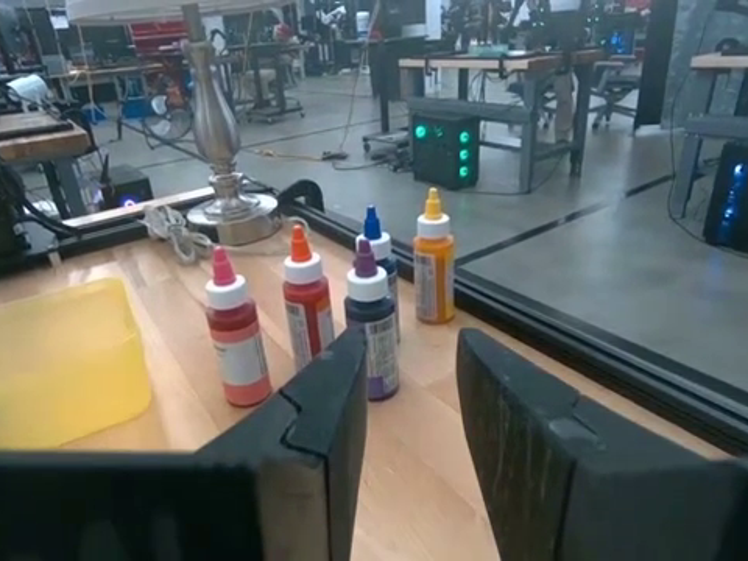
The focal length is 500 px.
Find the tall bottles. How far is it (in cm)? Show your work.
Position in the image: (306, 309)
Opposite edges: (283, 298), (328, 291)
Size in the image = √((328 − 283)² + (298 − 291)²) = 46 px
Real size ≈ 3.3 cm
Distance from the camera = focal length × real size / size in the image = 500 × 3.3 / 46 = 35.9 cm
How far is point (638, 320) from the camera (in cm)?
223.8
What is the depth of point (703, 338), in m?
2.068
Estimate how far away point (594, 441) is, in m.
0.064
